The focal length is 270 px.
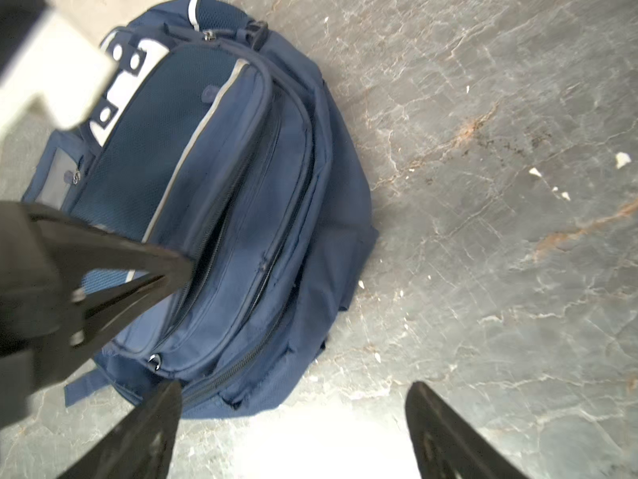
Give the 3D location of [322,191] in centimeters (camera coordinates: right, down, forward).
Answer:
(0.1, -3.1, 18.7)

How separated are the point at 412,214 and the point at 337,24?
0.223m

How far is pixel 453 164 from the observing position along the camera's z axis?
237 millimetres

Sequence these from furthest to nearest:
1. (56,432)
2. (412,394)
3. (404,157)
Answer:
(56,432) → (404,157) → (412,394)

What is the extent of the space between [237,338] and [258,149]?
122 millimetres

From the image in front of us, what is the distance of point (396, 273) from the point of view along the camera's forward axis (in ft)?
0.767

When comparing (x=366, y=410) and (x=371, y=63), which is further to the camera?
(x=371, y=63)

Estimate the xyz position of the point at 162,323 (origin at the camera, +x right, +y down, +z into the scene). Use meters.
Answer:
(-0.094, 0.046, 0.151)

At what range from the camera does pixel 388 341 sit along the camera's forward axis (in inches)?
8.89

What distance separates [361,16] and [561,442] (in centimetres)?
37.9

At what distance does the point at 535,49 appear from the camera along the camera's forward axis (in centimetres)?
23.6

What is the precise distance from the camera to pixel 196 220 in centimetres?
16.1

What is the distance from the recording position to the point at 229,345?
17.3 cm

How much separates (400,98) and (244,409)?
0.931ft

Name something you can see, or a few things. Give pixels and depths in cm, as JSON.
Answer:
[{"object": "floor", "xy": [321, 439], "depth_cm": 22.6}]

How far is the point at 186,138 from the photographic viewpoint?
0.199 m

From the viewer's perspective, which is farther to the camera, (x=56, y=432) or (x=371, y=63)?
(x=56, y=432)

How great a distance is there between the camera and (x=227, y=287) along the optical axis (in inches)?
6.67
